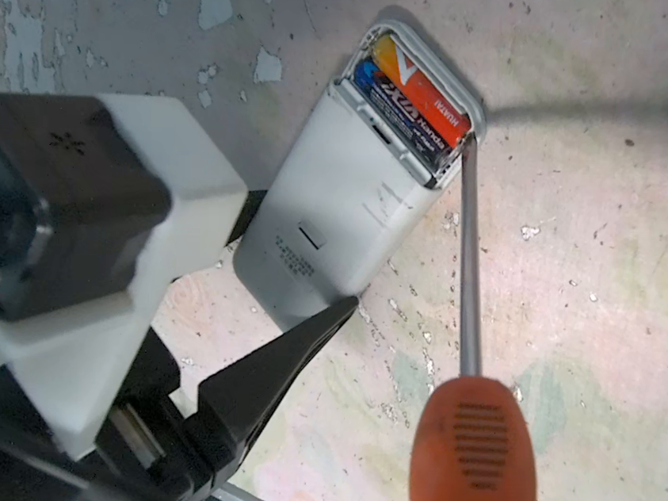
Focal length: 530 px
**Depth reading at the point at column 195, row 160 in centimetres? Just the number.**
13.6

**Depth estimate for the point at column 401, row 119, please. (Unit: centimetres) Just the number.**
18.6

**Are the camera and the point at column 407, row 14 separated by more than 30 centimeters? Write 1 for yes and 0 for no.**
0

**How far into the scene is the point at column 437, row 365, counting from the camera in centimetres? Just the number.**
22.4

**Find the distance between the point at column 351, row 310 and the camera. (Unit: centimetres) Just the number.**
23.3

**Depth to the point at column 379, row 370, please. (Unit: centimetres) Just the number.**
24.6

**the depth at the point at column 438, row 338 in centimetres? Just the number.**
22.1

